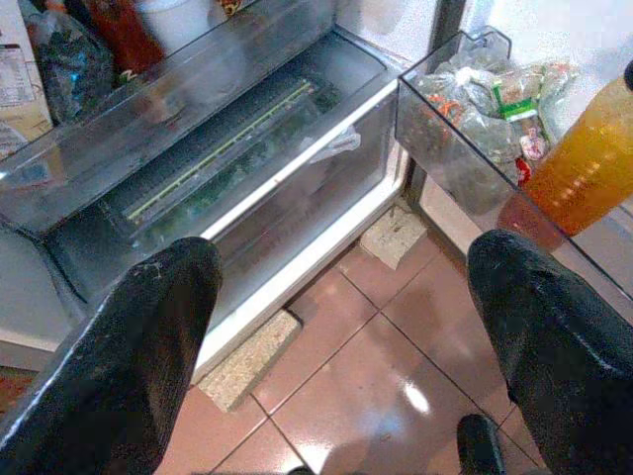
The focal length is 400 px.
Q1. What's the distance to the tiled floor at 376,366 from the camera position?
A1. 73.6 cm

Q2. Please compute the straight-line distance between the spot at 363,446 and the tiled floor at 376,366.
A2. 13.4 cm

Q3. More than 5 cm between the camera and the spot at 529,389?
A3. yep

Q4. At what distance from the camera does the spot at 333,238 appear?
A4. 70.9 cm

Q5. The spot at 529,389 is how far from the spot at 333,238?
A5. 63.4 cm

